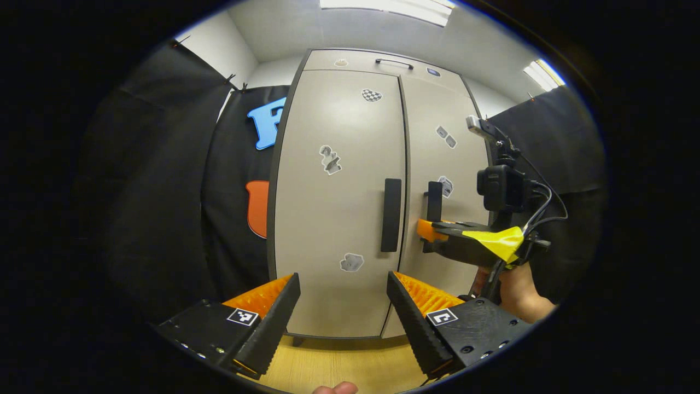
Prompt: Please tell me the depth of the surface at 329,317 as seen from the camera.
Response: Roughly 12.1 inches.

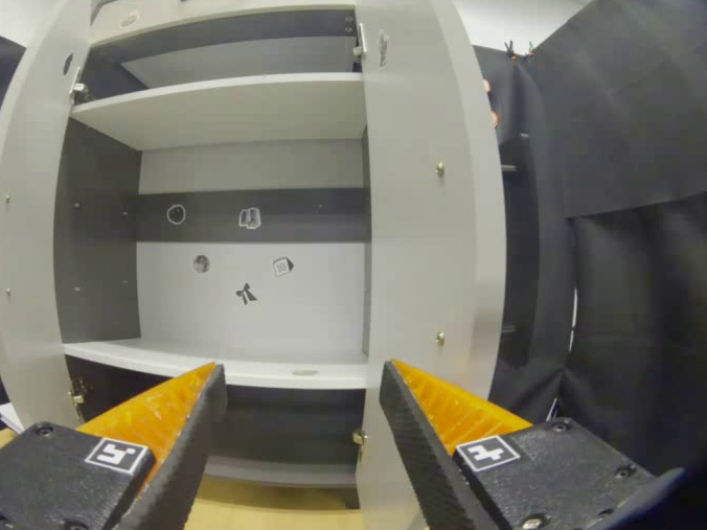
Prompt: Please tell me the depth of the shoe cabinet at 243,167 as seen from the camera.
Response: Roughly 23.4 inches.

